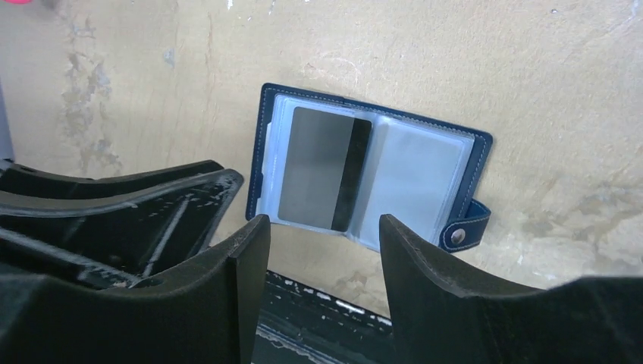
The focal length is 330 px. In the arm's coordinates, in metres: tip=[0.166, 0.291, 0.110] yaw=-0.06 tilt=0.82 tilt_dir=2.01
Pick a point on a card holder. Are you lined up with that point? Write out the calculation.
Card holder: pixel (358, 161)
Going straight down, the gripper lands at: (384, 186)
Gap right in the picture ≈ -0.019 m
Gap up in the picture ≈ 0.017 m
Picture right, in the arm's axes = (cos(yaw), sin(yaw)) = (cos(-0.06), sin(-0.06)) = (0.998, -0.060)
Picture up, in the arm's axes = (-sin(yaw), cos(yaw)) = (0.060, 0.998)
Move = gap right * picture right + gap up * picture up = -0.019 * (0.998, -0.060) + 0.017 * (0.060, 0.998) = (-0.018, 0.018) m
Target = tip + move = (0.166, 0.291) + (-0.018, 0.018) = (0.148, 0.309) m
Length of the move = sqrt((-0.018)^2 + 0.018^2) = 0.025 m
Lined up (within 0.02 m)? 0.025 >= 0.02, so no
